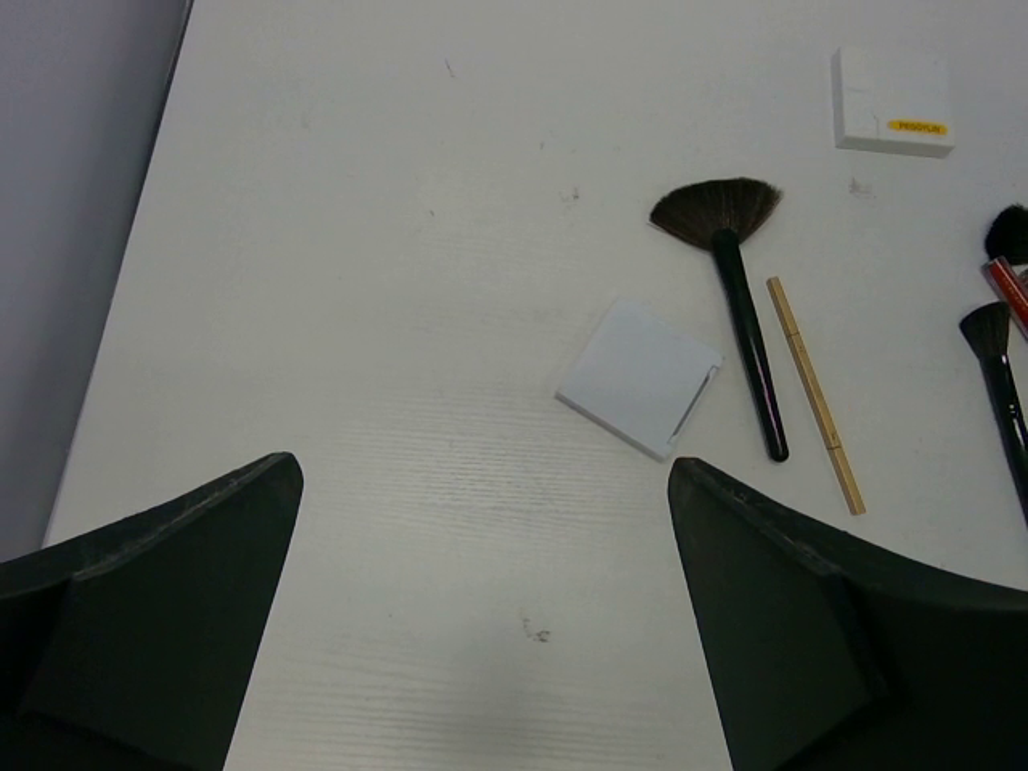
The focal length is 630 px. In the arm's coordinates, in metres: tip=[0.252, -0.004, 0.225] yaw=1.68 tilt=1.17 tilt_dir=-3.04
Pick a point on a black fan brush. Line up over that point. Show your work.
Black fan brush: pixel (733, 273)
Where the gripper would land: (490, 533)
Error right in the picture ≈ 0.149 m
Error up in the picture ≈ 0.158 m
Picture right, in the arm's axes = (cos(yaw), sin(yaw)) = (cos(1.68), sin(1.68)) = (-0.109, 0.994)
Picture up, in the arm's axes = (-sin(yaw), cos(yaw)) = (-0.994, -0.109)
Move = error right · picture right + error up · picture up = 0.149 · (-0.109, 0.994) + 0.158 · (-0.994, -0.109) = (-0.173, 0.131) m
New position = tip + move = (0.252, -0.004) + (-0.173, 0.131) = (0.079, 0.127) m
Distance to move = √((-0.173)² + 0.131²) = 0.217 m
Already lined up (within 0.02 m)? 0.217 ≥ 0.02, so no
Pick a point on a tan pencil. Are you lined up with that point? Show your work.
Tan pencil: pixel (815, 394)
Where the gripper would land: (490, 533)
Error right in the picture ≈ 0.194 m
Error up in the picture ≈ 0.082 m
Picture right, in the arm's axes = (cos(yaw), sin(yaw)) = (cos(1.68), sin(1.68)) = (-0.109, 0.994)
Picture up, in the arm's axes = (-sin(yaw), cos(yaw)) = (-0.994, -0.109)
Move = error right · picture right + error up · picture up = 0.194 · (-0.109, 0.994) + 0.082 · (-0.994, -0.109) = (-0.103, 0.184) m
New position = tip + move = (0.252, -0.004) + (-0.103, 0.184) = (0.149, 0.180) m
Distance to move = √((-0.103)² + 0.184²) = 0.211 m
Lined up (within 0.02 m)? 0.211 ≥ 0.02, so no
